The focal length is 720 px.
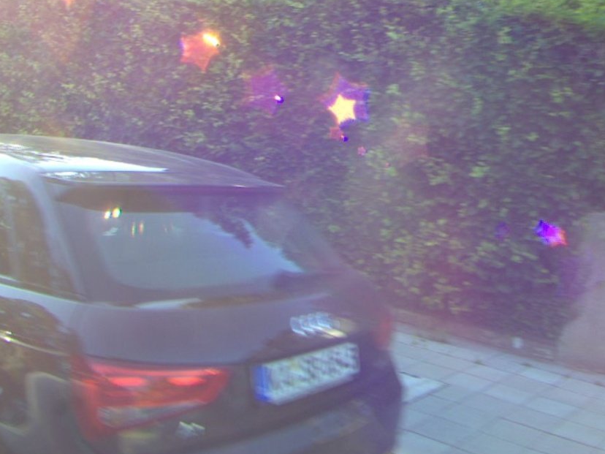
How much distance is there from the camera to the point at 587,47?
16.9 ft

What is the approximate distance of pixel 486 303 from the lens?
19.3ft

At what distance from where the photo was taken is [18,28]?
9.43 m

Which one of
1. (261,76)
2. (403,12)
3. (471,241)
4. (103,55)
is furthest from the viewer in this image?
(103,55)

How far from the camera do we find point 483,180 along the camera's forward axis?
18.7 feet

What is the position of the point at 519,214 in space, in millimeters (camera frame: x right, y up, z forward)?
(1745, 90, 5612)

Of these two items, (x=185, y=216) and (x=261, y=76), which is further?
(x=261, y=76)

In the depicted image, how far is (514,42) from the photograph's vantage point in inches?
219

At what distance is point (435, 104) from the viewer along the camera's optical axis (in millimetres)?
5884

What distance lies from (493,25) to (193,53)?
11.2 ft

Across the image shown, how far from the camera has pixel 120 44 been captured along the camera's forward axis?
8618mm

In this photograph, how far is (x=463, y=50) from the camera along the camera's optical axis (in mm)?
5761

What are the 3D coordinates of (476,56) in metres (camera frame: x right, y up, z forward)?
(1.43, 1.34, 5.71)

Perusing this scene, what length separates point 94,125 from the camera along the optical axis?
28.9 ft

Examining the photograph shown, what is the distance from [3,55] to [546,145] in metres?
7.04

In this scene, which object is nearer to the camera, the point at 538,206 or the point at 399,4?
the point at 538,206

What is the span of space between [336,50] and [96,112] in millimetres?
3494

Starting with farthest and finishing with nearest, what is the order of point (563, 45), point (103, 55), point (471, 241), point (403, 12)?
point (103, 55), point (403, 12), point (471, 241), point (563, 45)

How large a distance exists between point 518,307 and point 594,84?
2040mm

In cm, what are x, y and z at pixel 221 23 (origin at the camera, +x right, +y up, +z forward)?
(-82, 203, 756)

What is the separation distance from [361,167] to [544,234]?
5.81ft

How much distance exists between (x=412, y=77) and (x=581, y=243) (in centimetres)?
193

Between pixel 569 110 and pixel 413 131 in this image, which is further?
pixel 413 131
